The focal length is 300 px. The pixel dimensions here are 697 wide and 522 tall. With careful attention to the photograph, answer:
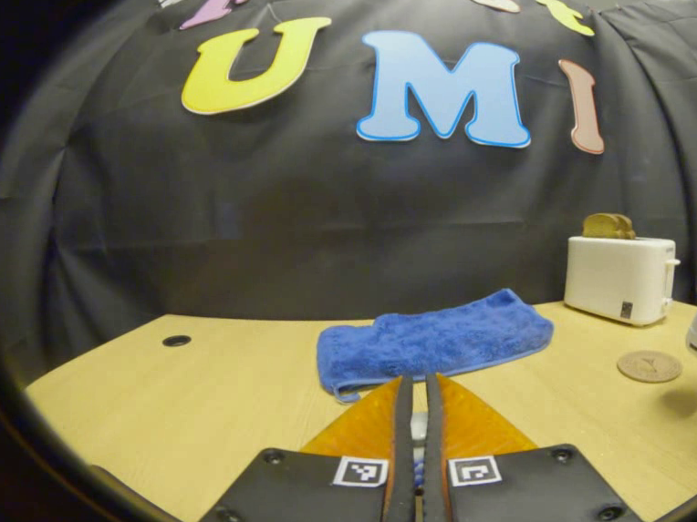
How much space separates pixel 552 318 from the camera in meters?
0.475

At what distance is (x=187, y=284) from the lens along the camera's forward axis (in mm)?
609

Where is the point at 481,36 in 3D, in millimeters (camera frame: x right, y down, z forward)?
(281, -649, 473)

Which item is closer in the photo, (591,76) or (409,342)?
(409,342)

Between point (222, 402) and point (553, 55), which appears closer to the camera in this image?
point (222, 402)

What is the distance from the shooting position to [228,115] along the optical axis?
0.530 meters

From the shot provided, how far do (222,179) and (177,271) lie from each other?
0.839 feet

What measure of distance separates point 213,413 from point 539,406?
370 millimetres

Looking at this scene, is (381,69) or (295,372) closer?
(295,372)

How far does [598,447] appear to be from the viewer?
0.131 meters

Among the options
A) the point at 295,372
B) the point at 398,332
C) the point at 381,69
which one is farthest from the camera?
the point at 381,69

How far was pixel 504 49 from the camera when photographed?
0.473m

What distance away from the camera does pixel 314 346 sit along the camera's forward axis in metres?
0.483

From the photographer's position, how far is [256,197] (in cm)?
56.3

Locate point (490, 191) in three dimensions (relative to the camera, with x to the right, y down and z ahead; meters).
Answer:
(0.283, -0.162, 0.535)

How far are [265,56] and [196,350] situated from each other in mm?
710

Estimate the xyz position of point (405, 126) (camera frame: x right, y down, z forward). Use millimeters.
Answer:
(99, -304, 522)

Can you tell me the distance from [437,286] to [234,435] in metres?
0.484

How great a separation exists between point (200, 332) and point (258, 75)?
63.6 centimetres

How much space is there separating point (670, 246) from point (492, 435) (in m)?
0.552

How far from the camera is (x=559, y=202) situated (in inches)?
20.86

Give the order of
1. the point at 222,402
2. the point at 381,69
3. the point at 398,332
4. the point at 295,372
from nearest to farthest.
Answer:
the point at 222,402
the point at 295,372
the point at 398,332
the point at 381,69

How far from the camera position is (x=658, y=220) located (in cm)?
45.7
